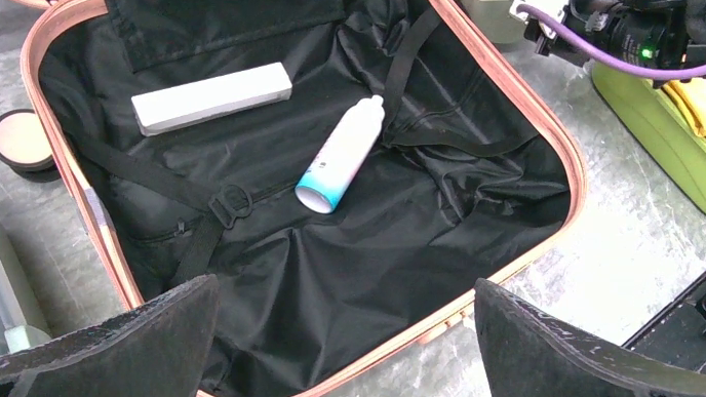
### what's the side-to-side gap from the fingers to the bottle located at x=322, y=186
left 3.5 cm

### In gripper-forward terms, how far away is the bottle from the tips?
23.1 cm

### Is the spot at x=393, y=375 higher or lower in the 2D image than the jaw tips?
lower

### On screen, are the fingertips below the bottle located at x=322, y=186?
yes

